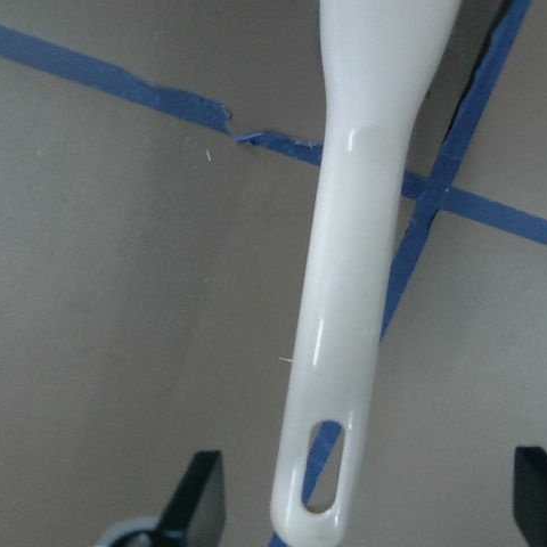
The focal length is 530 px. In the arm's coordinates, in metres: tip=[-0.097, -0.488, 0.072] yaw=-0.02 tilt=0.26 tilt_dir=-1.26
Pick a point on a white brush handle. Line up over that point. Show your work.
White brush handle: at (384, 46)
Where the gripper would land: (367, 468)
Offset right in the image: about 0.006 m
Offset up in the image: about 0.120 m
Image right, in the arm's axes = (cos(yaw), sin(yaw)) = (cos(-0.02), sin(-0.02)) = (1.000, -0.020)
Image up, in the arm's axes = (-sin(yaw), cos(yaw)) = (0.020, 1.000)
Move = offset right * image right + offset up * image up = 0.006 * (1.000, -0.020) + 0.120 * (0.020, 1.000) = (0.008, 0.120) m
Goal = tip + move = (-0.097, -0.488) + (0.008, 0.120) = (-0.089, -0.368) m
Distance to move = sqrt(0.008^2 + 0.120^2) = 0.120 m
Lined up before moving (within 0.02 m)? 0.120 >= 0.02, so no
